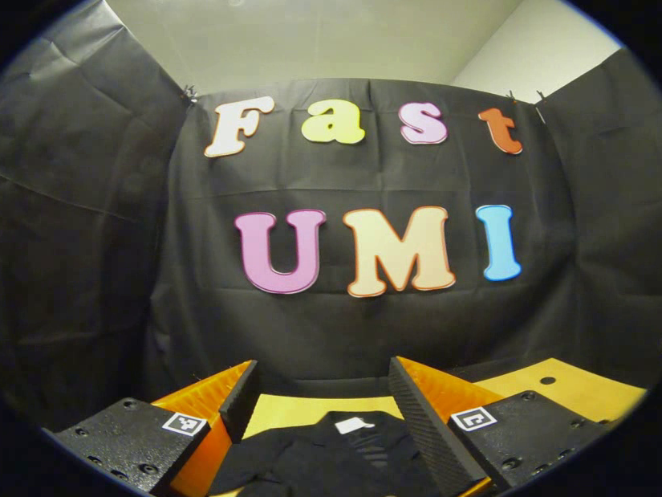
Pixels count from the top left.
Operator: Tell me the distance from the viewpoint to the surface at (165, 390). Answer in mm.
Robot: 647
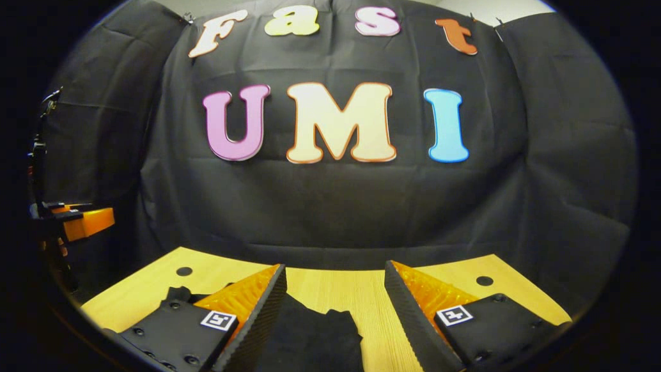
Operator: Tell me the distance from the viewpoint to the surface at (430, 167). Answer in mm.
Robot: 654
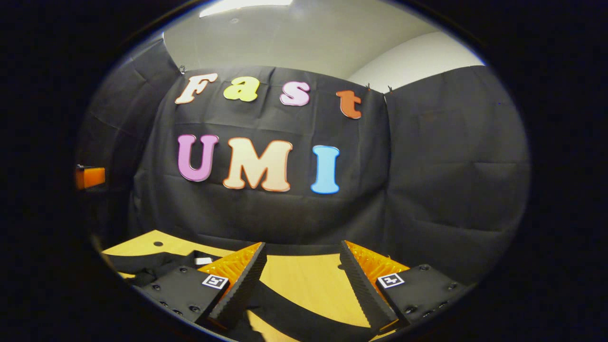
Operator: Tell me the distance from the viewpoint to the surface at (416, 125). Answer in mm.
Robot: 735
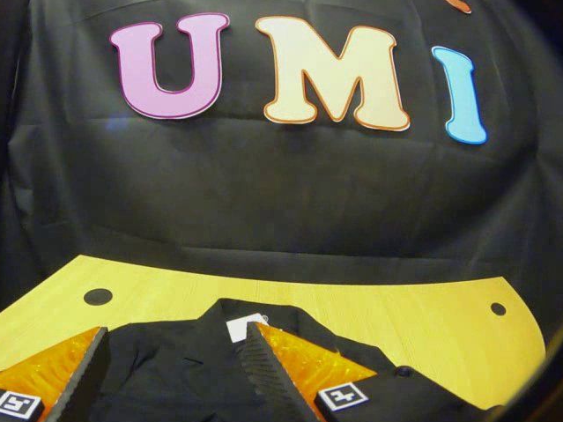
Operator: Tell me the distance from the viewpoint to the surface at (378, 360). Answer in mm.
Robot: 342
